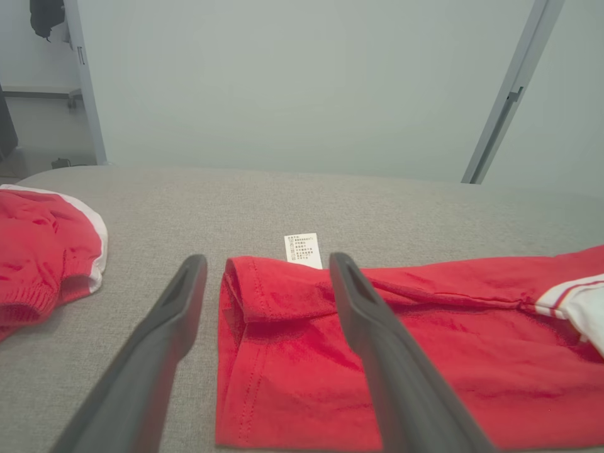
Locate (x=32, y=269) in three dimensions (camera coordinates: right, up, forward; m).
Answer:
(-0.191, -0.030, 0.196)

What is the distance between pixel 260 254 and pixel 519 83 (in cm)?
83.9

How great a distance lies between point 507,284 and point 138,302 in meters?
0.313

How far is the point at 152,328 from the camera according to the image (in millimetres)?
69

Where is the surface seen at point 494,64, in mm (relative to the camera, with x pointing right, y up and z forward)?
(449, 378, 755)

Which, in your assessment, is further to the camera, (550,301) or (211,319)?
(550,301)

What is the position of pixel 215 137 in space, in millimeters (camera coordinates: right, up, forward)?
(-218, 225, 768)

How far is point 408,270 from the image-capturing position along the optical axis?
0.263 meters

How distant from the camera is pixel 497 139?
0.855 m

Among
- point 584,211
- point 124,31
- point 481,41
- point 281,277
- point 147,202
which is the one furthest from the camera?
point 481,41

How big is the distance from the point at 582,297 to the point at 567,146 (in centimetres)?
84.6

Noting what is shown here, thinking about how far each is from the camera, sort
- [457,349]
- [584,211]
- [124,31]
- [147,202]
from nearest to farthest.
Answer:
[457,349] → [147,202] → [584,211] → [124,31]

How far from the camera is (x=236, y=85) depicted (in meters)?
0.711

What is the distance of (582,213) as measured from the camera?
505mm

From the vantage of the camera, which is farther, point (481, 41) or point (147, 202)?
point (481, 41)

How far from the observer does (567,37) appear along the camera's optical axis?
0.740 m

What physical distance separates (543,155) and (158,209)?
3.316 feet

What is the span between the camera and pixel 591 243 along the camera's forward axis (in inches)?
16.19

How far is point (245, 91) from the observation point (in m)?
0.720

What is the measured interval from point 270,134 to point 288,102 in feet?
0.285

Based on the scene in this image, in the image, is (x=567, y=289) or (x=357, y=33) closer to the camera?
(x=567, y=289)

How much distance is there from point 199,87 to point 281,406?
71.9 cm

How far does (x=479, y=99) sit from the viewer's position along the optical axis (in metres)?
0.794
